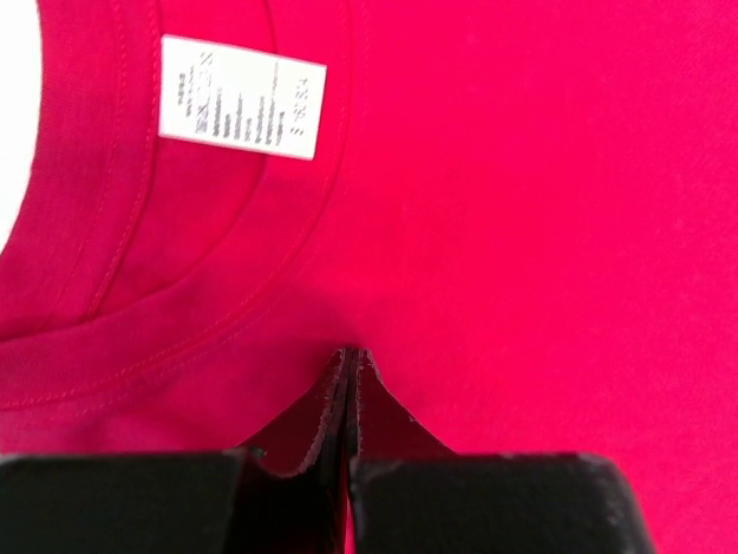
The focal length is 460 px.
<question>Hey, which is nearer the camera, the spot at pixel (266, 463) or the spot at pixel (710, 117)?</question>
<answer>The spot at pixel (266, 463).</answer>
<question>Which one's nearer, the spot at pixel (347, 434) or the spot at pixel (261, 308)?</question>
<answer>The spot at pixel (347, 434).</answer>
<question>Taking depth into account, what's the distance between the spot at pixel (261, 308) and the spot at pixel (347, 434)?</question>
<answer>Roughly 6.4 cm.</answer>
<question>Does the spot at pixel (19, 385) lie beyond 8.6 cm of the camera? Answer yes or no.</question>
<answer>Yes.</answer>
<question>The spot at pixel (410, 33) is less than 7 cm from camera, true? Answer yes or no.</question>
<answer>No.</answer>
